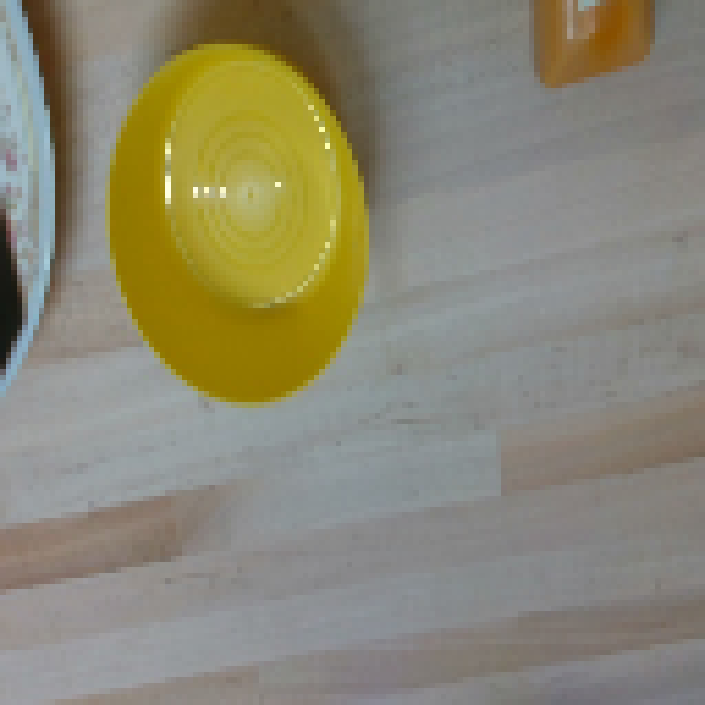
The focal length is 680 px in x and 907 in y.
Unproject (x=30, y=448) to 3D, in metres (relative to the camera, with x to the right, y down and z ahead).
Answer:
(-0.182, 0.041, 0.386)

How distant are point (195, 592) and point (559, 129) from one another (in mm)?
285

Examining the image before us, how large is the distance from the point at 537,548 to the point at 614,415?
0.074 meters

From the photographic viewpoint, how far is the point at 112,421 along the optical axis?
37.9 cm

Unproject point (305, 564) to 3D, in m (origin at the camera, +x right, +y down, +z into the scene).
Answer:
(-0.029, 0.096, 0.409)

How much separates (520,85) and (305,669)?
11.47 inches

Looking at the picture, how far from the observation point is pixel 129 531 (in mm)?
402

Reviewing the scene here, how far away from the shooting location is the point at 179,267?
1.122 ft

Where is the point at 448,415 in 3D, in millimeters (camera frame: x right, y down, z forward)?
(53, 27, 377)

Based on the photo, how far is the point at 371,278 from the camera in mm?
353

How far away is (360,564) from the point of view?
40.8cm

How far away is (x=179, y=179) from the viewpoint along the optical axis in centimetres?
33.9

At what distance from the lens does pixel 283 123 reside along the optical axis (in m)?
0.329

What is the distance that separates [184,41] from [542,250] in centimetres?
19.1

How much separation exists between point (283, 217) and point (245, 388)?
68 mm

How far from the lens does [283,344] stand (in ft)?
1.094

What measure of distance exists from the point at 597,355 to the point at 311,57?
0.616 ft

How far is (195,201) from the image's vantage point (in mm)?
341
